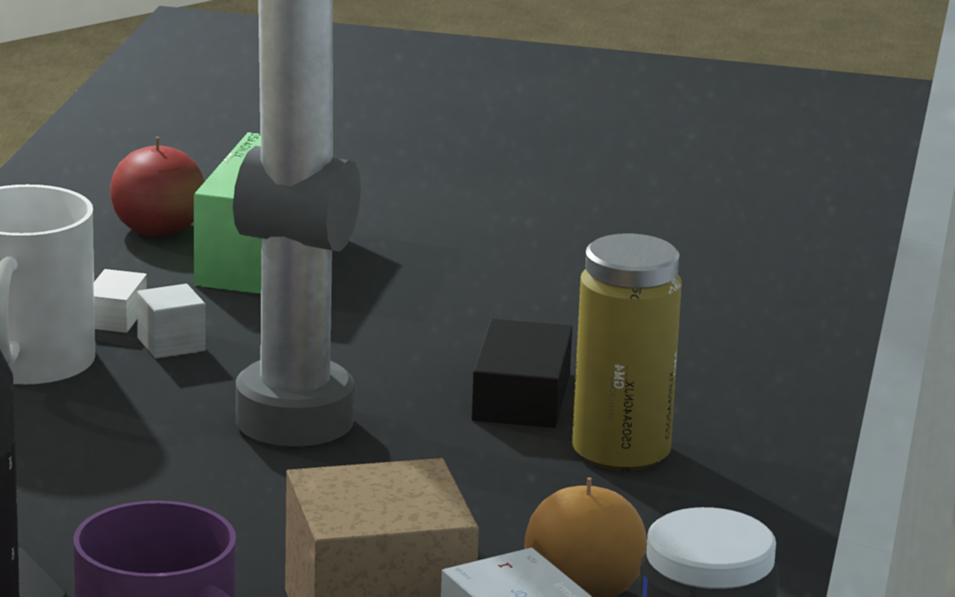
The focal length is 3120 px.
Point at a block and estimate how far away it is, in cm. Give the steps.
Pixel: (117, 299)
Opposite edges: (94, 298), (137, 303)
Apparent size = sqrt((137 - 94)^2 + (303 - 298)^2) = 43 px
Actual size: about 3.0 cm
Distance from the camera = focal length * actual size / apparent size = 3120 * 3.0 / 43 = 217.7 cm
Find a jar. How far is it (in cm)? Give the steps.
Pixel: (709, 556)
Opposite edges: (645, 552), (774, 552)
Apparent size = 774 - 645 = 129 px
Actual size: about 6.9 cm
Distance from the camera = focal length * actual size / apparent size = 3120 * 6.9 / 129 = 166.9 cm
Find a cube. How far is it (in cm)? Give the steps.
Pixel: (171, 321)
Opposite edges: (137, 326), (205, 316)
Apparent size = sqrt((205 - 137)^2 + (326 - 316)^2) = 69 px
Actual size: about 4.9 cm
Distance from the camera = focal length * actual size / apparent size = 3120 * 4.9 / 69 = 221.6 cm
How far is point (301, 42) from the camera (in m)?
1.896
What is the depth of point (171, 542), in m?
1.750
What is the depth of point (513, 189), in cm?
243.1
